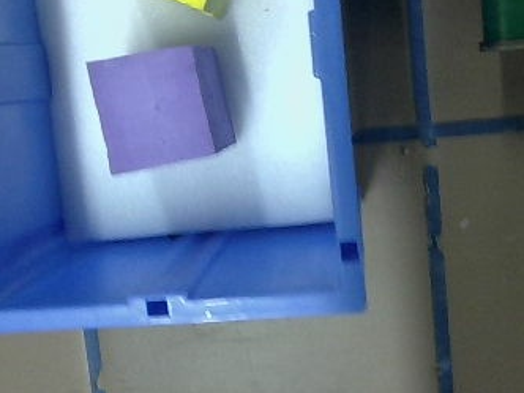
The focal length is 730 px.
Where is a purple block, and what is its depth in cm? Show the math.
Pixel: (163, 108)
Edges: (100, 119), (223, 92)
Size in pixels = sqrt((223 - 100)**2 + (119 - 92)**2) = 126 px
Physical size ~ 7.2 cm
Depth = focal length * physical size / size in pixels = 730 * 7.2 / 126 = 41.7 cm
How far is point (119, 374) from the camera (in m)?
0.52
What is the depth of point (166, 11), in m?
0.45
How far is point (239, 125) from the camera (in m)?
0.45
